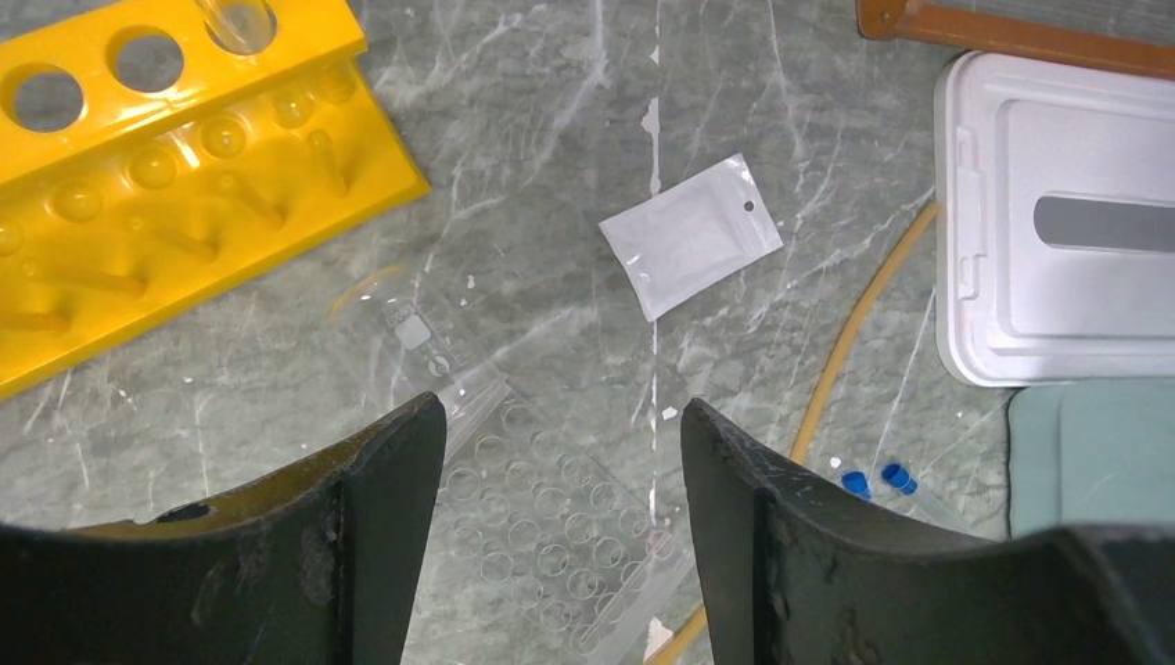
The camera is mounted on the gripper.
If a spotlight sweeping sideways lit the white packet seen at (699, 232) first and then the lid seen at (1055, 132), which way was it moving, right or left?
right

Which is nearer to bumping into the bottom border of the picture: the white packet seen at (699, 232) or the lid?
the white packet

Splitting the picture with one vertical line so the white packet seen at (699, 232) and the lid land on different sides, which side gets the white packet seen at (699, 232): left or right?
left

